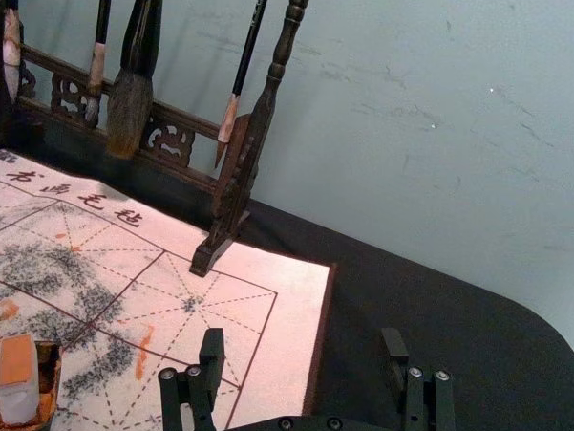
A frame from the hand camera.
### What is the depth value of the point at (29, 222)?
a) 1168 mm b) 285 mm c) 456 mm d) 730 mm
b

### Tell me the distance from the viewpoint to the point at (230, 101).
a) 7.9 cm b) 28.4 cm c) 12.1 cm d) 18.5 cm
b

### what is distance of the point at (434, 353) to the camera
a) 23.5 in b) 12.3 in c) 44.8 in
b

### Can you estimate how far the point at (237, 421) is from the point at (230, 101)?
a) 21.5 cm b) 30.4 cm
a

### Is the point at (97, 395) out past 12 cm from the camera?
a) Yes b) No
a

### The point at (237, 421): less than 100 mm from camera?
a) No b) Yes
a

